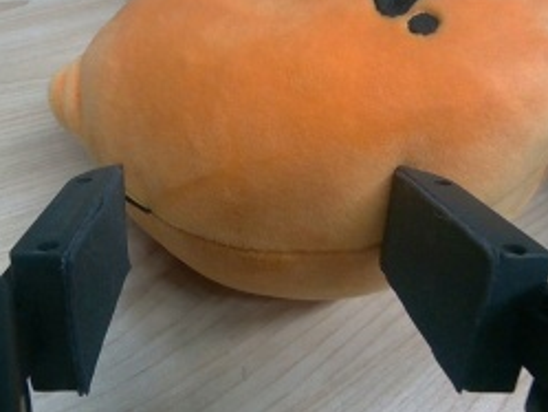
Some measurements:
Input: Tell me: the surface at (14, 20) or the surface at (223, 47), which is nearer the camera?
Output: Of the surface at (223, 47) and the surface at (14, 20), the one nearer the lens is the surface at (223, 47).
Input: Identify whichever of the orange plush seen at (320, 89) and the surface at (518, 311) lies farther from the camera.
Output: In terms of distance to the camera, between the orange plush seen at (320, 89) and the surface at (518, 311) the larger belongs to the orange plush seen at (320, 89).
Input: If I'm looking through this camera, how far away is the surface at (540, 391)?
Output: Measured from the camera, the surface at (540, 391) is 7.4 centimeters away.
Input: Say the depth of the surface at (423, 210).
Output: In this image, the depth of the surface at (423, 210) is roughly 9.1 centimeters.
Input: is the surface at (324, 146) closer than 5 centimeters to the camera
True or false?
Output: False
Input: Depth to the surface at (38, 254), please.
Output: The surface at (38, 254) has a depth from the camera of 6.7 centimeters.
